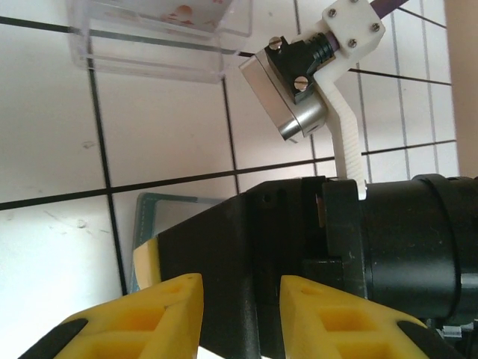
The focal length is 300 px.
5 cm forward along the gripper axis — would that still leave it short of the holder at (160,213)? Answer: yes
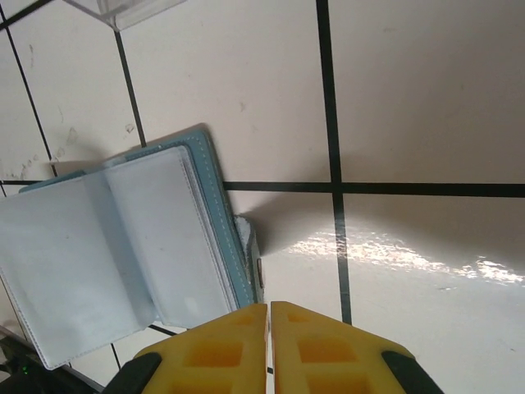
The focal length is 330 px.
10 cm forward along the gripper axis — would that still leave it short of the open teal card holder at (124,247)? Answer: no
